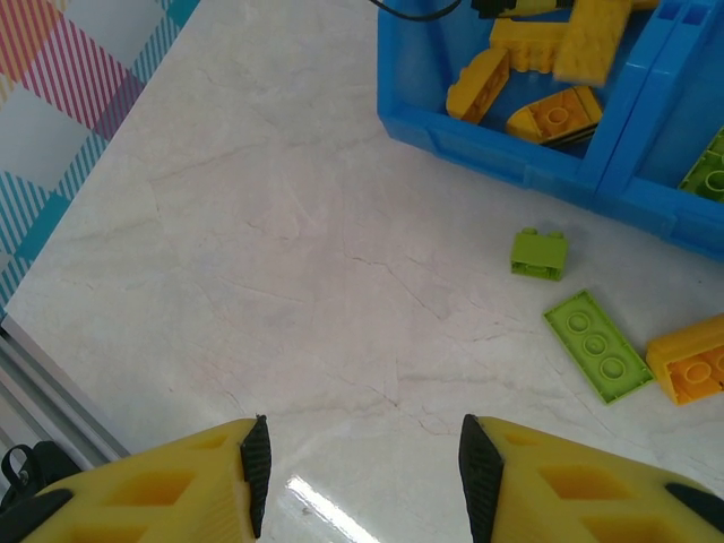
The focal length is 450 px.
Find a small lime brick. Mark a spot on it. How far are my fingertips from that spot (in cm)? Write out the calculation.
Where the fingertips would meet: at (363, 440), depth: about 9.3 cm
Small lime brick: at (539, 252), depth: about 27.2 cm
Ahead = object depth - fingertip depth = 27.2 - 9.3 = 17.9 cm
Right of the fingertips: about 11.1 cm
Down from the fingertips: about -4.8 cm
Straight-line distance = sqrt(ahead^2 + right^2 + down^2) = sqrt(17.9^2 + 11.1^2 + (-4.8)^2) = 21.6 cm
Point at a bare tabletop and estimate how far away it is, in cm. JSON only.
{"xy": [283, 249], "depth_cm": 37.4}
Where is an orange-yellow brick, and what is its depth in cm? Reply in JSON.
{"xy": [690, 360], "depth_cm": 23.2}
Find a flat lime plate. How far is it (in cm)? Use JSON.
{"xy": [600, 345], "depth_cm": 26.6}
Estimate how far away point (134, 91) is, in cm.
55.7
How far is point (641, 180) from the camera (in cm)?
23.8
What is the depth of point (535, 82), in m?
0.331
